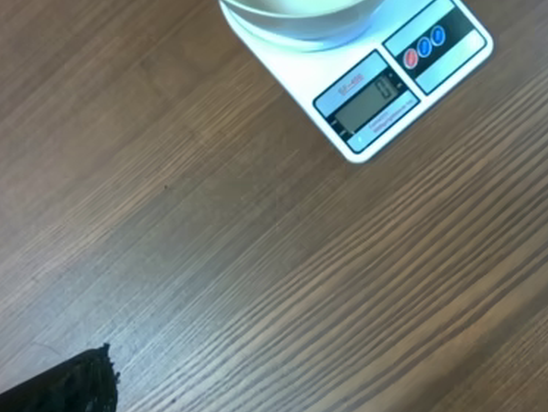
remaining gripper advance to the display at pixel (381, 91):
30 cm
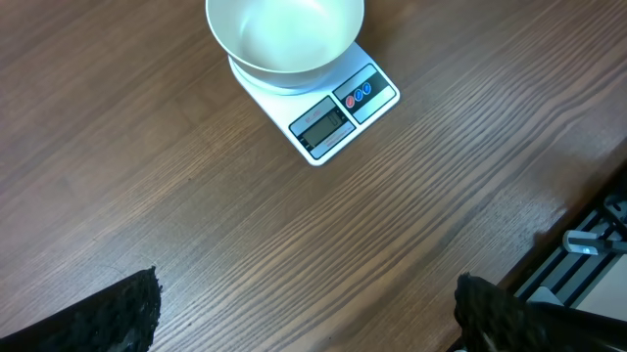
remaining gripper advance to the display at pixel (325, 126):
31 cm
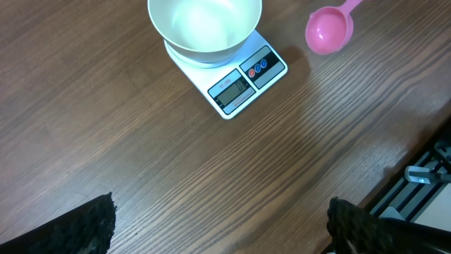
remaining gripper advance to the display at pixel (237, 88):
31 cm
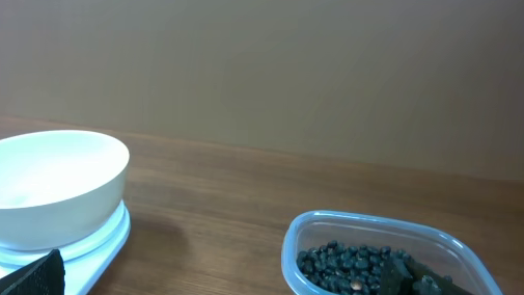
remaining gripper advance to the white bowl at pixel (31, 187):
26 cm
